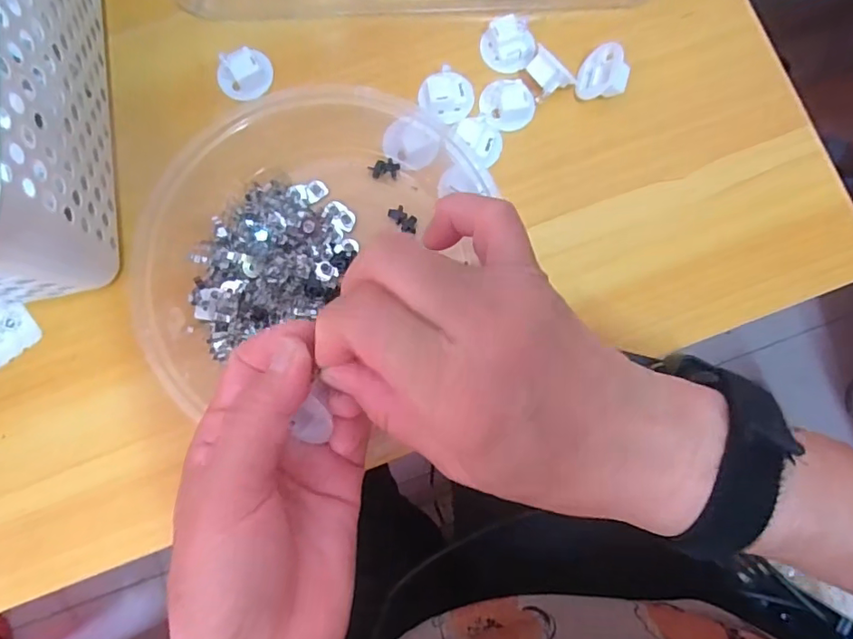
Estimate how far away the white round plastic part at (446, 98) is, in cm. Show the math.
Edges: (423, 81), (470, 112)
True span: about 3.3 cm
Span in pixels = sqrt((470 - 423)^2 + (112 - 81)^2) = 56 px
Focal length: about 540 px
Distance from the camera = focal length * true span / span in pixels = 540 * 3.3 / 56 = 31.8 cm
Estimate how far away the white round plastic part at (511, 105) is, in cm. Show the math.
Edges: (478, 105), (536, 105)
True span: about 3.4 cm
Span in pixels = 536 - 478 = 58 px
Distance from the camera = focal length * true span / span in pixels = 540 * 3.4 / 58 = 31.7 cm
